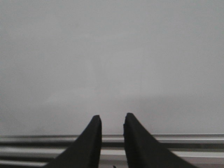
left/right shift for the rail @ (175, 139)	right: 11.7 cm
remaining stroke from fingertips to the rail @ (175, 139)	16.2 cm
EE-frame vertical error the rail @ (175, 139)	down: 14.6 cm
